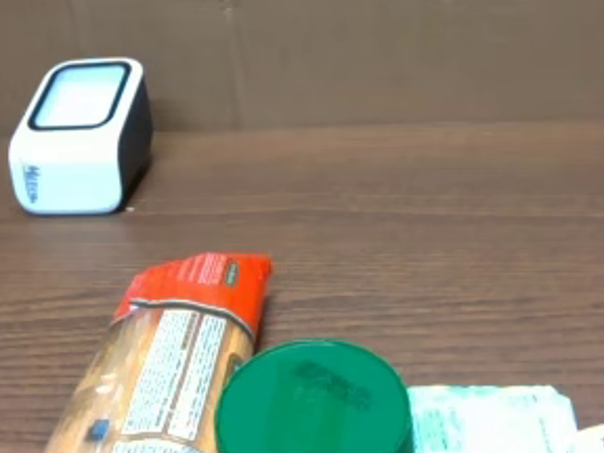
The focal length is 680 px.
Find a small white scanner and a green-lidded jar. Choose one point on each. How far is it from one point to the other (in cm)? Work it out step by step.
Small white scanner: at (80, 139), depth: about 51.2 cm
Green-lidded jar: at (315, 433), depth: about 21.3 cm
Offset across the image: about 19.2 cm
Depth offset = 51.2 - 21.3 = 29.9 cm
Total distance = sqrt(offset across the image^2 + depth offset^2) = sqrt(19.2^2 + 29.9^2) = 35.5 cm
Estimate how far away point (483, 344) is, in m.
0.357
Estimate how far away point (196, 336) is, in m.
0.324
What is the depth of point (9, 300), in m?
0.435
